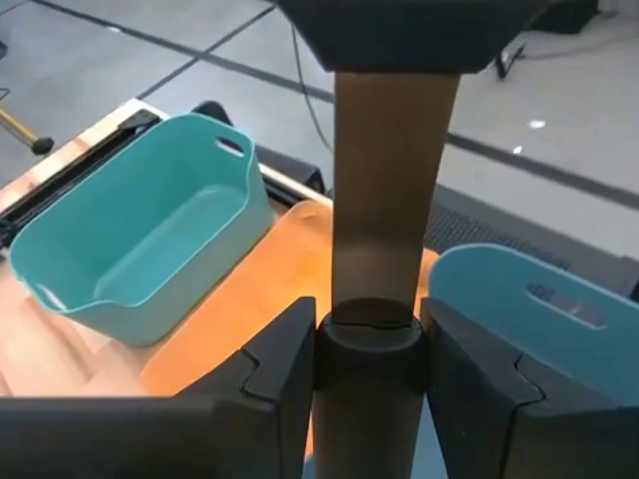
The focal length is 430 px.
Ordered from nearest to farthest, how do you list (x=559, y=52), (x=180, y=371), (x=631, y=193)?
1. (x=180, y=371)
2. (x=631, y=193)
3. (x=559, y=52)

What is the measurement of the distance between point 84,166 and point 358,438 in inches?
31.77

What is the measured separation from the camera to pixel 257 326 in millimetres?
478

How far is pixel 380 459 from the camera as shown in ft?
0.336

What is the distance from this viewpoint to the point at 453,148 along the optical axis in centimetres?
179.6

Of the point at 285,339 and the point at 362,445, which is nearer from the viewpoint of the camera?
the point at 285,339

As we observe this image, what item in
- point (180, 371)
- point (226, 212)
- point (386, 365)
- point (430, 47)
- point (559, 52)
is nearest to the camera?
point (430, 47)

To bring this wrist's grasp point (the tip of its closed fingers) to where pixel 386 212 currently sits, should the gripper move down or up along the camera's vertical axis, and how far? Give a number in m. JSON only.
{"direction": "up", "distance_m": 0.025}

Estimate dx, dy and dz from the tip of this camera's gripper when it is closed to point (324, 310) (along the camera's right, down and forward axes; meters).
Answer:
(-0.009, 0.059, 0.361)

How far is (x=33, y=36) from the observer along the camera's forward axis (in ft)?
13.121

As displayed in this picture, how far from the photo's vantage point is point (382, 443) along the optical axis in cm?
10.0

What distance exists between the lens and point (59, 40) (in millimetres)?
3778

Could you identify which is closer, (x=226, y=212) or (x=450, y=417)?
(x=450, y=417)

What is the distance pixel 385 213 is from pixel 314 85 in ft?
7.957

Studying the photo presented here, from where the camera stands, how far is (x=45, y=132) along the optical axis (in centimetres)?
283.0

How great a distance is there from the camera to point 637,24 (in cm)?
198.5

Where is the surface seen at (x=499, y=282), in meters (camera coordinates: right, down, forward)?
(0.147, 0.035, 0.344)

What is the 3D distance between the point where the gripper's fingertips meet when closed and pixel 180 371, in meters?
0.380

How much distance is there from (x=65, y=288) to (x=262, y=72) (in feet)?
7.600

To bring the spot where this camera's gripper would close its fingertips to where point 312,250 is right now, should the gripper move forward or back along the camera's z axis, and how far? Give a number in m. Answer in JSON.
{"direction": "forward", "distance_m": 0.409}

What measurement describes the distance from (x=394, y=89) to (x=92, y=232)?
568 mm

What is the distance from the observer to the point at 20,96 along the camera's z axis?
328.2cm

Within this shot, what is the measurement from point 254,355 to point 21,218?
792mm

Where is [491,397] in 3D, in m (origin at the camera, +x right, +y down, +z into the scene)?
(0.027, 0.025, 0.066)

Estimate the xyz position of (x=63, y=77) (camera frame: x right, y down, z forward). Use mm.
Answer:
(-1931, -1221, 3296)

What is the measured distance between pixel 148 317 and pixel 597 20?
254.6cm

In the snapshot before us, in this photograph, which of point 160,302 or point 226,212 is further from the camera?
point 226,212
